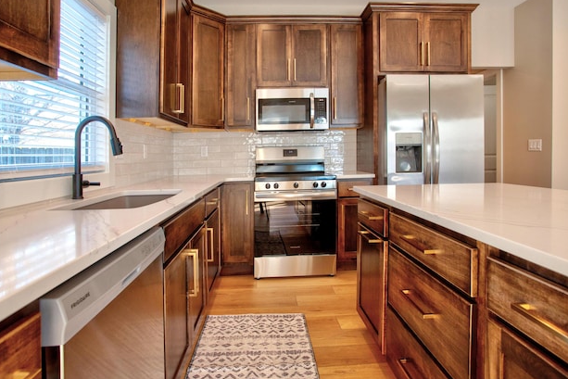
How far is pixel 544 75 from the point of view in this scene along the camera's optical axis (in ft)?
11.4

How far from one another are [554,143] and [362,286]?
276 centimetres

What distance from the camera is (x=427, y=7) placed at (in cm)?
327

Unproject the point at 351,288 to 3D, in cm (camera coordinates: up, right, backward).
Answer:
(-84, 57, -290)

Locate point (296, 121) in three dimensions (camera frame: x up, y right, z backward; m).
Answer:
(0.68, 0.13, -3.42)

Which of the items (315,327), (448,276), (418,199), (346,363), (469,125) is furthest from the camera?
(469,125)

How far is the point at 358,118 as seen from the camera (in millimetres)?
3523

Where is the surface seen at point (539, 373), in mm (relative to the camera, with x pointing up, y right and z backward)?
(-374, 518, -701)

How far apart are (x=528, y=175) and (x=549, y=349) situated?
12.2 ft

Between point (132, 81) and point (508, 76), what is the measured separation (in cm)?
396

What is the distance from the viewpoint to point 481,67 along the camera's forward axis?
3.85m

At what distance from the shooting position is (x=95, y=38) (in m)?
2.05

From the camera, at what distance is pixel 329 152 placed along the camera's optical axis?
3.82m

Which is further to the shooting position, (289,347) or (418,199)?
(289,347)

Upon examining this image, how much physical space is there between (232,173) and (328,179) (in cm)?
114

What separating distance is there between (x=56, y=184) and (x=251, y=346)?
4.42 feet

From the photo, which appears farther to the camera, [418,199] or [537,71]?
[537,71]

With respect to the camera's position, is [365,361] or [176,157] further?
[176,157]

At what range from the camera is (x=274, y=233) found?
10.5ft

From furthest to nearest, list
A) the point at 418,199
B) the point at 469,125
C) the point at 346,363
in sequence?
the point at 469,125 → the point at 346,363 → the point at 418,199

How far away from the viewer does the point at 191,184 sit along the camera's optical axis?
7.90 ft

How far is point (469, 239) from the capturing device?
3.22ft

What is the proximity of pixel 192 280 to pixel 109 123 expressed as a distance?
0.86 m
